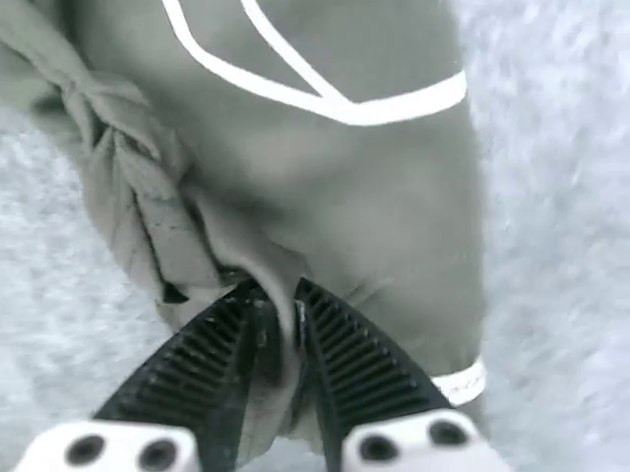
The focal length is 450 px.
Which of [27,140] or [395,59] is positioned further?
[27,140]

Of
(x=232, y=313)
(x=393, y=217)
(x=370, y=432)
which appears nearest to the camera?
(x=370, y=432)

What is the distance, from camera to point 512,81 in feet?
0.41

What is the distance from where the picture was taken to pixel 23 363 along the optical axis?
187 mm

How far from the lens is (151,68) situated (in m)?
0.12

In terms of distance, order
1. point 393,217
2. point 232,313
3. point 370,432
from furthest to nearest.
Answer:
point 393,217 → point 232,313 → point 370,432

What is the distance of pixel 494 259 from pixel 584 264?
0.097ft

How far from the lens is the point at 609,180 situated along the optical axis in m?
0.14

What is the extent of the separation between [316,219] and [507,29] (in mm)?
74

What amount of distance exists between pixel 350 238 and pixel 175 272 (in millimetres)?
55

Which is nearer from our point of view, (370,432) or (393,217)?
(370,432)

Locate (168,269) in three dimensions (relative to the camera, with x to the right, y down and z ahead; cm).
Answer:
(-4.1, 1.2, 13.1)

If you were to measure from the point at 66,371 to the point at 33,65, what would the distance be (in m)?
0.13

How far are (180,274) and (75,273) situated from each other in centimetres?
5.7

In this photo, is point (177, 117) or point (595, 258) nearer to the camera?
point (177, 117)

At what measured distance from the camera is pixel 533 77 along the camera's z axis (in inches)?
4.85

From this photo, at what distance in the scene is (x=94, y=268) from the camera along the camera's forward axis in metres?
0.16

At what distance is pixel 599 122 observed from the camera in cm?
12.8

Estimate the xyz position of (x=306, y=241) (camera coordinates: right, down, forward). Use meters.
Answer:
(-0.001, 0.004, 0.144)

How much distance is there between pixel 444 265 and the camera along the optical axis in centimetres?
14.7

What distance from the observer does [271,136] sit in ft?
0.42

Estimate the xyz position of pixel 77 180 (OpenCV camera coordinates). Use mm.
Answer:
(-76, -16, 146)

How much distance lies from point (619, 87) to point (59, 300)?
197mm
